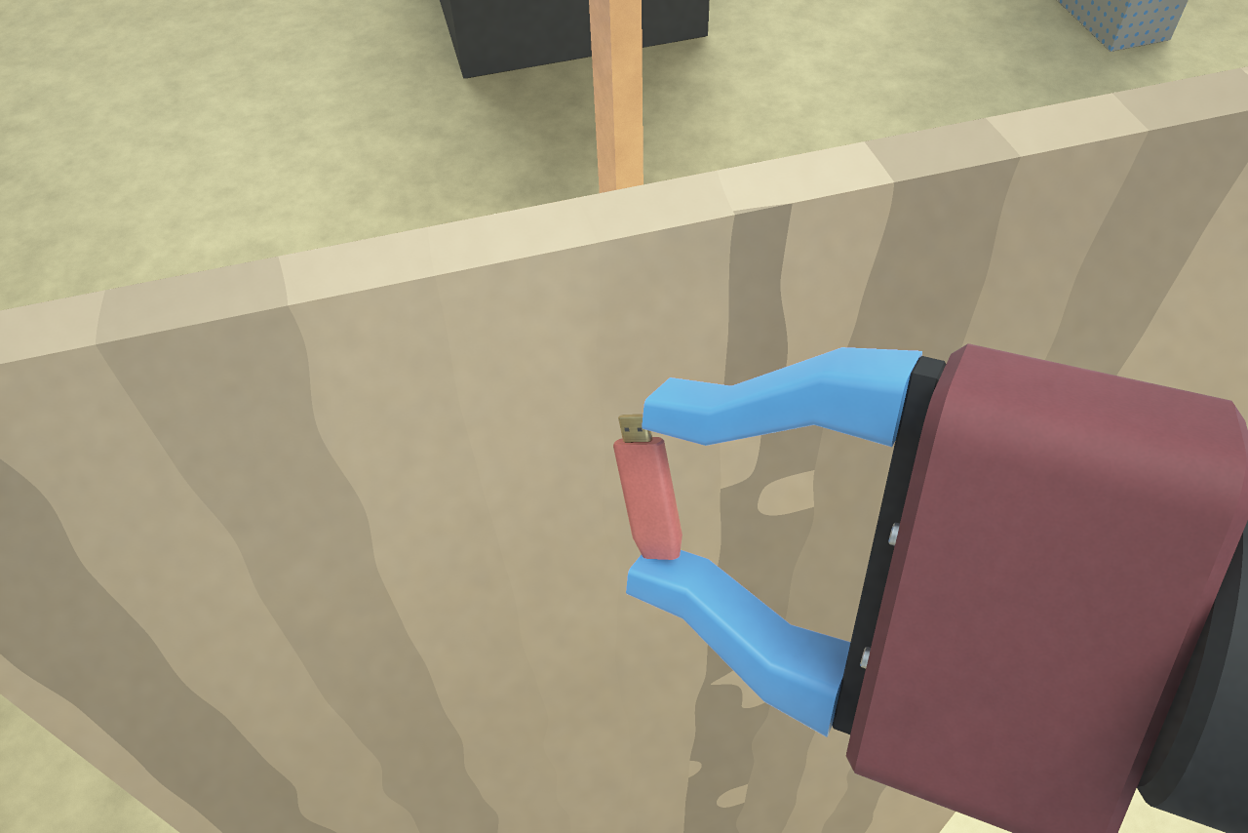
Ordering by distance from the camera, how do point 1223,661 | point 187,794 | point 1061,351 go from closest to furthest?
point 1223,661 → point 1061,351 → point 187,794

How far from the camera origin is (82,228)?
182.6cm

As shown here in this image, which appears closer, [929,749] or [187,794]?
[929,749]

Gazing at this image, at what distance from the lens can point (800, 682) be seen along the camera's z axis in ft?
0.817

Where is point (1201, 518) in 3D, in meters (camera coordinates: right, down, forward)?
(0.106, 0.019, 0.183)

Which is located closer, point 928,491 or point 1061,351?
point 928,491

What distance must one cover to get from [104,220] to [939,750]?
1.963 metres

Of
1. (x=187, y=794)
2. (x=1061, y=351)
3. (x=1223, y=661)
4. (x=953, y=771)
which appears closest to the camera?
(x=1223, y=661)

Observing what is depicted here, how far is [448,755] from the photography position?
51.4 cm

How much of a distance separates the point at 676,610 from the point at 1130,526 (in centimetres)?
11.3

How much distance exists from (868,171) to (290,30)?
2.248 metres

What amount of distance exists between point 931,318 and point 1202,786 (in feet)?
0.594

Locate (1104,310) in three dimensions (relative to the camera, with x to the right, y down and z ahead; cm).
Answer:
(17.5, -3.9, 36.3)

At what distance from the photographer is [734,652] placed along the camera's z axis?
25.5cm

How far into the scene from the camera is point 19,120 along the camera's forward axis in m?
2.039

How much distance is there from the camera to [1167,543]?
187 millimetres

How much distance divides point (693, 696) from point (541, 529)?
21.4 centimetres

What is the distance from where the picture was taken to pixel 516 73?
6.895 feet

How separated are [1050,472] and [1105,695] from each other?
0.051 metres

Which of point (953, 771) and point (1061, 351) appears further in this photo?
point (1061, 351)

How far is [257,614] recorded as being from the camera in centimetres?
36.6

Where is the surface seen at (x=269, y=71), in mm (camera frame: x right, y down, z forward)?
(-758, -737, 2128)

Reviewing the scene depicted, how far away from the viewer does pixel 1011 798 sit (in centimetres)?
22.2
